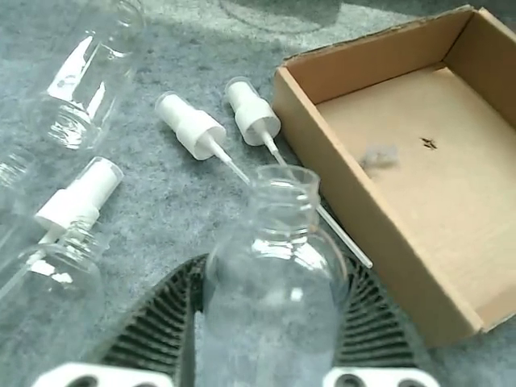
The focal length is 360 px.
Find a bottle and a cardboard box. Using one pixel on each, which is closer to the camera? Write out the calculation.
Bottle: pixel (250, 286), depth ≈ 10.6 cm
Cardboard box: pixel (420, 86), depth ≈ 24.9 cm
Depths: 10.6 < 24.9
Closer to the camera: bottle
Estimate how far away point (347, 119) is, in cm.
22.9
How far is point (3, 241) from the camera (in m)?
0.173
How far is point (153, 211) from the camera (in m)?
0.188
